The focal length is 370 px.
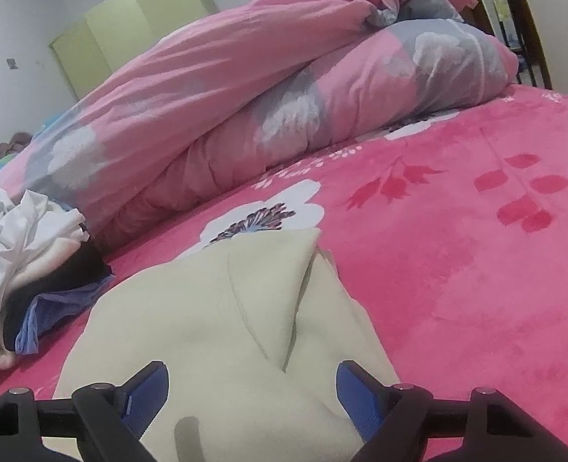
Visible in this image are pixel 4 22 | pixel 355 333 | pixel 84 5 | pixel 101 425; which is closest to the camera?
pixel 101 425

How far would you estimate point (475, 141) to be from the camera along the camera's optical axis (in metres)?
0.489

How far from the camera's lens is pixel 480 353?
0.595 ft

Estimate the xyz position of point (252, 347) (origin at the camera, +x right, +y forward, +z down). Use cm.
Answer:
(-1.7, 19.7, 6.3)

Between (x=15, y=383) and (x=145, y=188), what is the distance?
0.443 m

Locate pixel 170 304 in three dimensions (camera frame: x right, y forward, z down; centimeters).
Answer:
(-8.3, 25.9, 5.3)

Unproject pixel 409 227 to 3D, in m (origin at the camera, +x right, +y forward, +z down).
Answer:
(0.123, 0.351, -0.005)

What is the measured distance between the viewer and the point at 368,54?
2.176 feet

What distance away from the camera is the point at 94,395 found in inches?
2.97

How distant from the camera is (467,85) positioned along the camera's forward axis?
2.103 ft

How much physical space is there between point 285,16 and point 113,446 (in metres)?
0.713

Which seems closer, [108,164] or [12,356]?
[12,356]

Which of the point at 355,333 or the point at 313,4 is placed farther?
the point at 313,4

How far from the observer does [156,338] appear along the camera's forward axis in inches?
9.03

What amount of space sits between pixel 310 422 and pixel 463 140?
507mm

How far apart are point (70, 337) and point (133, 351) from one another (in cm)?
29.6

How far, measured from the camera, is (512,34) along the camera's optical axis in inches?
94.84

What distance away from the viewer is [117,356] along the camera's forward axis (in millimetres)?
229

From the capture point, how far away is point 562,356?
0.151 m

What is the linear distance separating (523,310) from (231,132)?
1.970 feet

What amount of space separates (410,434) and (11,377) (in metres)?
0.548

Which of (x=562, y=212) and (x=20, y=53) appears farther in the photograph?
(x=20, y=53)

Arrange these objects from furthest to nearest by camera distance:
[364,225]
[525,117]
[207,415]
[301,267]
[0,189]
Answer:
[0,189], [525,117], [364,225], [301,267], [207,415]
